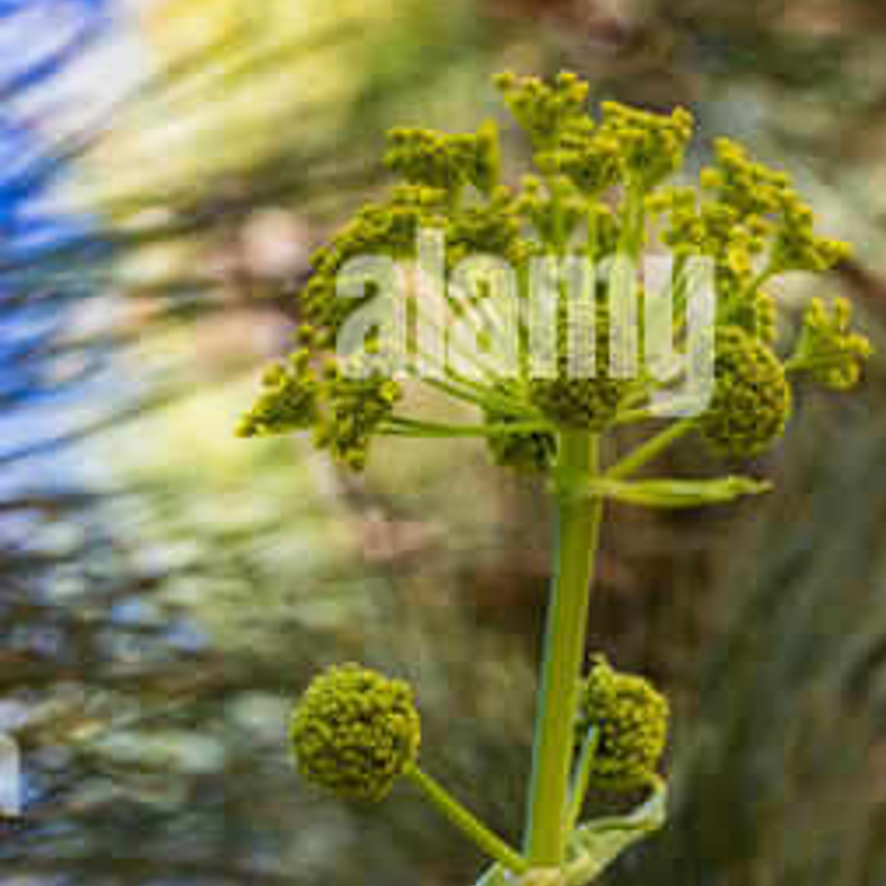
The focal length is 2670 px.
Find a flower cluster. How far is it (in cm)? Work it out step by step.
Location: (576, 229)
Edges: (302, 313), (842, 243)
Span in pixels = sqrt((842 - 302)^2 + (313 - 243)^2) = 545 px
Actual span ≈ 11.2 cm
Depth = focal length * actual span / span in pixels = 2670 * 11.2 / 545 = 54.9 cm
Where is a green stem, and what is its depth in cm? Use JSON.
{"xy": [555, 789], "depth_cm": 54.6}
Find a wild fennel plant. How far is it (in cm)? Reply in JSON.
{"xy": [555, 446], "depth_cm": 58.0}
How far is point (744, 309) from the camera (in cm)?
56.3
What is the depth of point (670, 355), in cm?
54.4
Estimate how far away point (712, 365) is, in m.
0.551
